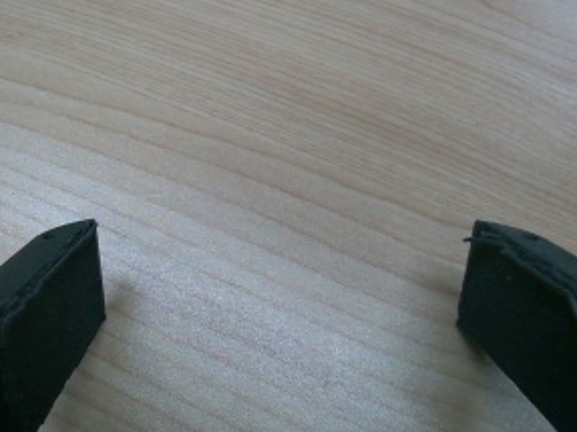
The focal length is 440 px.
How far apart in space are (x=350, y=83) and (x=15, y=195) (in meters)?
0.102

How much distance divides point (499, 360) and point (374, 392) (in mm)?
28

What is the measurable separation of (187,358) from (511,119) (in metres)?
0.113

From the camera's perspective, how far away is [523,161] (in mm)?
128

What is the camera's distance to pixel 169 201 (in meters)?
0.112

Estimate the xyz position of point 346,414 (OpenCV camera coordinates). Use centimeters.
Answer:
(1.2, 4.2, 9.4)

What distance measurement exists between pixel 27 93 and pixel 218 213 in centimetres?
7.2

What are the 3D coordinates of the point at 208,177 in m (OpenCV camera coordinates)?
(-0.022, -0.010, 0.117)

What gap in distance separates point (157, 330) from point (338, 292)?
43mm

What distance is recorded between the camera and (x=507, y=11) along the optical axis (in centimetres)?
15.8

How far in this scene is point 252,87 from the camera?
13.3cm

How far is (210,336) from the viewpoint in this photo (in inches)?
3.86

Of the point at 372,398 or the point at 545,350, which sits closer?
the point at 545,350

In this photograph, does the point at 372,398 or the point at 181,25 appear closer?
the point at 372,398

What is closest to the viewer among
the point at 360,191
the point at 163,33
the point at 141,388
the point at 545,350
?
the point at 545,350

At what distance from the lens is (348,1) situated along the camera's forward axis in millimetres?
155

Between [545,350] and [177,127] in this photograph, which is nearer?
[545,350]

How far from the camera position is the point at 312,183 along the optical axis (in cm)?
11.9

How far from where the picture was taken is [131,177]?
0.375 feet

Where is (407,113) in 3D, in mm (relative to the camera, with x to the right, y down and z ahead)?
(35, -30, 133)

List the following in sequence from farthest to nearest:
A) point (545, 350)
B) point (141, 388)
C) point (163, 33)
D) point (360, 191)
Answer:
point (163, 33) → point (360, 191) → point (141, 388) → point (545, 350)

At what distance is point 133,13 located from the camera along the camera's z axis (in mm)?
144
